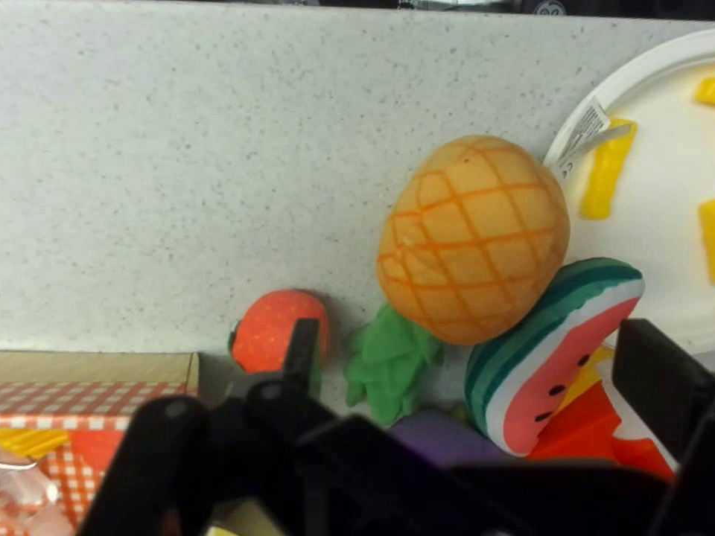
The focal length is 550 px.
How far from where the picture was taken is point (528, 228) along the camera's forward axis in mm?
224

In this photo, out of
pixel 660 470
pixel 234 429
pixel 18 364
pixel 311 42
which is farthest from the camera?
pixel 660 470

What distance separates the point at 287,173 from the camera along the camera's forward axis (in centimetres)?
29.7

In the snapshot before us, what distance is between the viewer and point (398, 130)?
0.291 m

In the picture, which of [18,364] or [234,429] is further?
[18,364]

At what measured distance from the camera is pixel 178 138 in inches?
11.40

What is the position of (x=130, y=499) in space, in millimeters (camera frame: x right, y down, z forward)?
(-35, 36, 85)

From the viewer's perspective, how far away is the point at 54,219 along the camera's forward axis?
0.303 metres

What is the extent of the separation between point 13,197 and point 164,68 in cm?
11.1

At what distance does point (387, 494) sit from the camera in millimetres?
81

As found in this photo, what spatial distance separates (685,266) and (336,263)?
0.666 feet

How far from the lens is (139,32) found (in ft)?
0.893

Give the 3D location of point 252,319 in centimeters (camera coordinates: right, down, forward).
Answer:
(-5.6, 2.8, 29.0)

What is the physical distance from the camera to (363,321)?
32.7 centimetres

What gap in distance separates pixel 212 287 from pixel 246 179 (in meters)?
0.068

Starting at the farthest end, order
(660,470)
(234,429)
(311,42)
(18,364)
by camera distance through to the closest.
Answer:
(660,470) > (18,364) > (311,42) > (234,429)

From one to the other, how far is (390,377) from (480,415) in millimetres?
55

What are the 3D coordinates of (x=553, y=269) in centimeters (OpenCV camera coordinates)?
(8.7, 0.1, 24.2)

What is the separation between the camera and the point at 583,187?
298 millimetres

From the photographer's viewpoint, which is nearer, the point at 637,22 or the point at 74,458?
the point at 637,22

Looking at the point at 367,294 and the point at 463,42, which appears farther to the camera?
the point at 367,294

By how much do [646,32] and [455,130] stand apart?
10.6cm

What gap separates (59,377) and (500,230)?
0.235 meters
